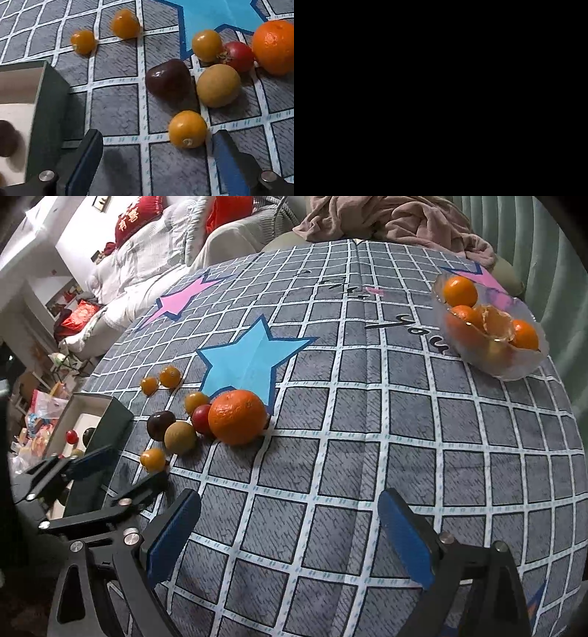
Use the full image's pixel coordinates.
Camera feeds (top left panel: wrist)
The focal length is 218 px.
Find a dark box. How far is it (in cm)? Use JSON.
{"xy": [51, 97], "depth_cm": 12.9}
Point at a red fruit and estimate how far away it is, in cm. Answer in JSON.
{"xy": [239, 56], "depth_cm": 13.1}
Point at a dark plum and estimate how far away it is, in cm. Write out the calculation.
Position in the image: (168, 78)
Endpoints: (149, 91), (189, 74)
Apparent size = sqrt((189 - 149)^2 + (91 - 74)^2) = 43 px
Physical size ≈ 2.7 cm
Depth = focal length * physical size / apparent size = 218 * 2.7 / 43 = 13.7 cm
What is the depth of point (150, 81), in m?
0.13
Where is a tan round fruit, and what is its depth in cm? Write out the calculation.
Position in the image: (219, 85)
Endpoints: (198, 96), (239, 75)
Apparent size = sqrt((239 - 198)^2 + (96 - 75)^2) = 46 px
Physical size ≈ 2.8 cm
Depth = focal length * physical size / apparent size = 218 * 2.8 / 46 = 13.3 cm
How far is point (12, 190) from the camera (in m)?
0.06
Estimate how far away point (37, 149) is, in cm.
10.7
